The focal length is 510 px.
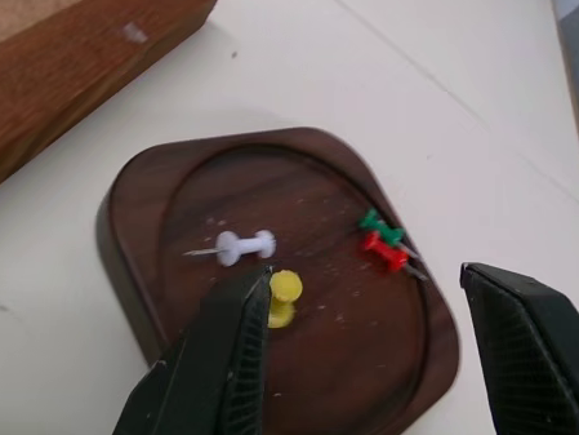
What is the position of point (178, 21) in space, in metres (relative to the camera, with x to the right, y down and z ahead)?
(-0.032, -0.057, 0.150)

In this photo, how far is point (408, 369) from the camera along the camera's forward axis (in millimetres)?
139

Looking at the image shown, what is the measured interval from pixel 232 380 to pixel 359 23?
0.709 ft

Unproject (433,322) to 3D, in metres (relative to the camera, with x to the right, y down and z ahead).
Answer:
(0.045, 0.033, 0.154)

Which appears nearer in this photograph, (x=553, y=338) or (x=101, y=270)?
(x=553, y=338)

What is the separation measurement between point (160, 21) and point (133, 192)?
0.06 m

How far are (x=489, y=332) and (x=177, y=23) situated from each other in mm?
121

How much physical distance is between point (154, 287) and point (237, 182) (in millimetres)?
42

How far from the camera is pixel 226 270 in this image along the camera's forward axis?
0.12 metres

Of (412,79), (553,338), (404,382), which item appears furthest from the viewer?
(412,79)

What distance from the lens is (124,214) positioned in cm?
11.2

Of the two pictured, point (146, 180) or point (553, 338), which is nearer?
point (553, 338)

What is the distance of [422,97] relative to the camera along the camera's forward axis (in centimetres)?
24.8

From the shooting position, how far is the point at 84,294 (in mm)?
112

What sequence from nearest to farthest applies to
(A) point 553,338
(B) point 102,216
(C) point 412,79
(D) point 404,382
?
(A) point 553,338, (B) point 102,216, (D) point 404,382, (C) point 412,79

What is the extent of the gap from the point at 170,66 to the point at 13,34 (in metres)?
0.05

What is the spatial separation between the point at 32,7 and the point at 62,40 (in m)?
0.01

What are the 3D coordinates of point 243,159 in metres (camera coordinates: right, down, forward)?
(-0.013, -0.016, 0.143)

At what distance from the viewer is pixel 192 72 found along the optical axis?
161 millimetres

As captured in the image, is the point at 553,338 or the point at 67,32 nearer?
the point at 553,338

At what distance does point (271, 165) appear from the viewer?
149 millimetres

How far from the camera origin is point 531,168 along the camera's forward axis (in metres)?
0.29

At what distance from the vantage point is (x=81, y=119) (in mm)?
130
